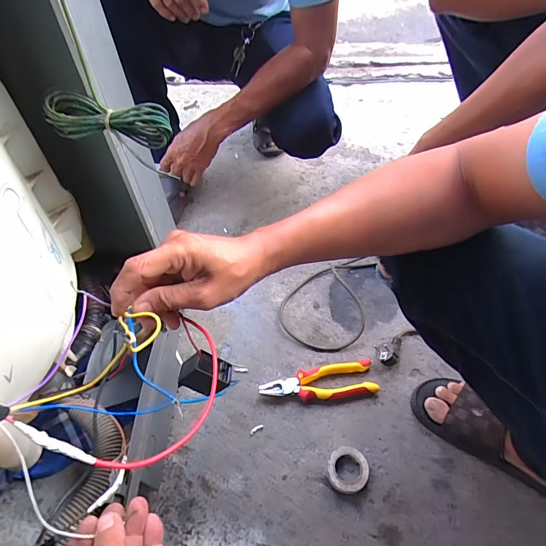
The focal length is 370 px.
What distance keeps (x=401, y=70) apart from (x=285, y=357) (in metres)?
1.38

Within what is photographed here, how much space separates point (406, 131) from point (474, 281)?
0.95m

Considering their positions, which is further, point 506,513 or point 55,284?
point 506,513

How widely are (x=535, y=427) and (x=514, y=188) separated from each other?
0.23m

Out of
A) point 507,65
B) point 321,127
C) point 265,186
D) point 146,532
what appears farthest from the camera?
point 265,186

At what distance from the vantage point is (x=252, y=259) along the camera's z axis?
0.33 meters

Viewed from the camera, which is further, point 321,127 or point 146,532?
point 321,127

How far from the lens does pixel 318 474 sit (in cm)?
55.7

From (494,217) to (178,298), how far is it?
0.30m

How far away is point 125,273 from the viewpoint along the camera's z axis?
0.29 m

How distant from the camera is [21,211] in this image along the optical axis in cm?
35.8

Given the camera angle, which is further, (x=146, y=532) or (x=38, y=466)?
(x=38, y=466)

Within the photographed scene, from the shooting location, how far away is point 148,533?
302 mm

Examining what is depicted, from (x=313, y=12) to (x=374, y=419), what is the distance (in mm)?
755

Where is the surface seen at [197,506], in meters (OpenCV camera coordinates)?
(-0.112, 0.343, 0.538)

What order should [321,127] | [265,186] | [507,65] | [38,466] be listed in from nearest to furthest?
1. [507,65]
2. [38,466]
3. [321,127]
4. [265,186]

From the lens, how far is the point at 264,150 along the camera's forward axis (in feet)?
3.53

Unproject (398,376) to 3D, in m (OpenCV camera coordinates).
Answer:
(0.221, 0.182, 0.647)

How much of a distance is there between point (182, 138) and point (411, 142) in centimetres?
73.4

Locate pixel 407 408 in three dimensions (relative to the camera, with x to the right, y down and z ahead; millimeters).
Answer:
(225, 226, 613)

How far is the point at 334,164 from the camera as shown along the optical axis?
1.03m

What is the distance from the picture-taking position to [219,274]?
0.32m

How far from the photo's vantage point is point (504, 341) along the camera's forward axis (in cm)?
36.4
